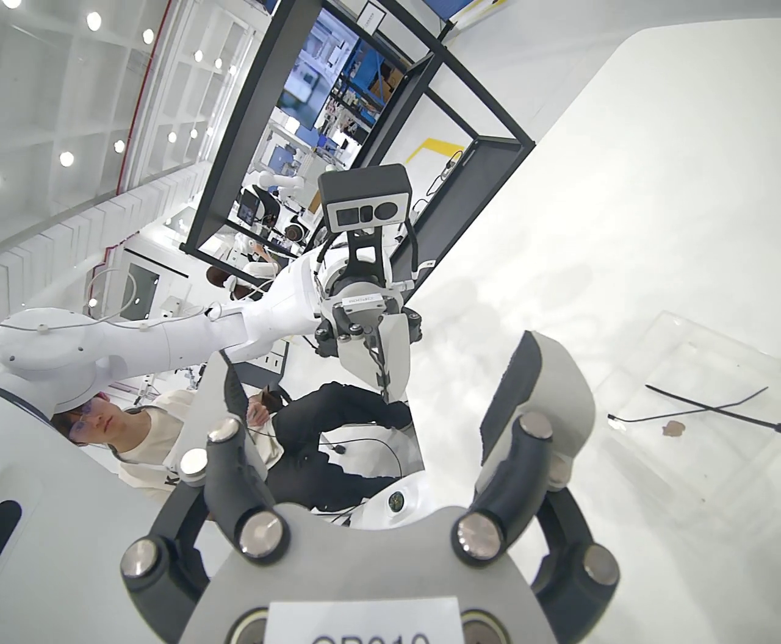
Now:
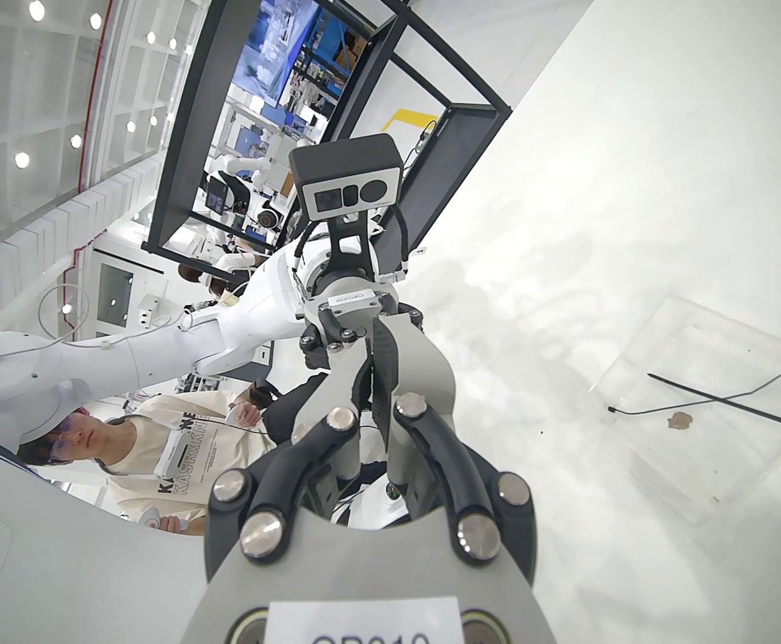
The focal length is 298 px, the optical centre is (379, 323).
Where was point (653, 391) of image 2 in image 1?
[650, 401]
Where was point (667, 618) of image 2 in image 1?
[656, 614]
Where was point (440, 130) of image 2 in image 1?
[466, 160]
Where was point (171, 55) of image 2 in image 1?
[216, 74]
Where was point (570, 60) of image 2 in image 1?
[589, 103]
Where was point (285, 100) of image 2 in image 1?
[319, 124]
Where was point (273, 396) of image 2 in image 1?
[284, 401]
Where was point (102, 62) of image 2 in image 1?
[152, 75]
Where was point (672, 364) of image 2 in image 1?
[667, 377]
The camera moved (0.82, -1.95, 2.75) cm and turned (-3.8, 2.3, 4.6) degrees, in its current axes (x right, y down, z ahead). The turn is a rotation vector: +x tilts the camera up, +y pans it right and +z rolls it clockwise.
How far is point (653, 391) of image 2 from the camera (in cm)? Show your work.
Same point in image 1: (650, 401)
Lens distortion: too large to triangulate
Depth ≈ 19.5 cm
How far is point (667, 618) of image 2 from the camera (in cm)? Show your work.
Same point in image 1: (656, 614)
Lens distortion: too large to triangulate
Depth ≈ 15.1 cm
